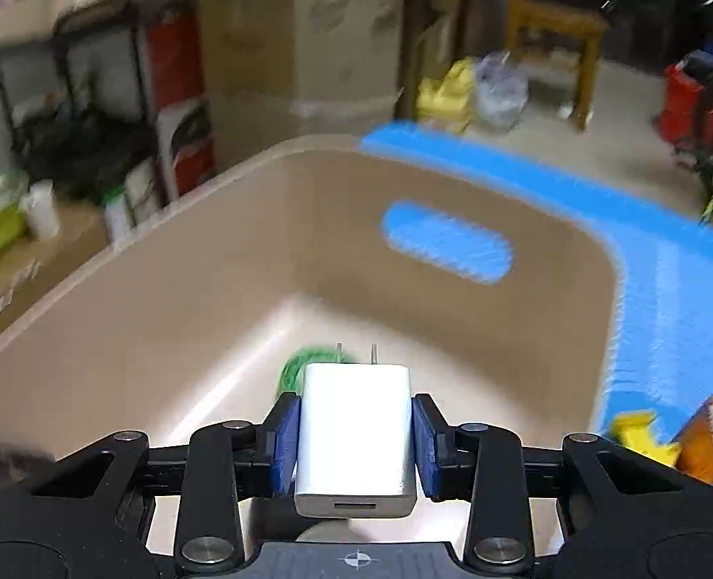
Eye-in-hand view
nearer of the spot at (566, 374) and the spot at (623, 58) ... the spot at (566, 374)
the spot at (526, 174) depth estimate ... 505 mm
est. distance the spot at (623, 58) to the spot at (72, 234) ... 3016 mm
viewer distance to the spot at (72, 234) ... 781 mm
front-most of the spot at (156, 226), the spot at (644, 482) ... the spot at (644, 482)
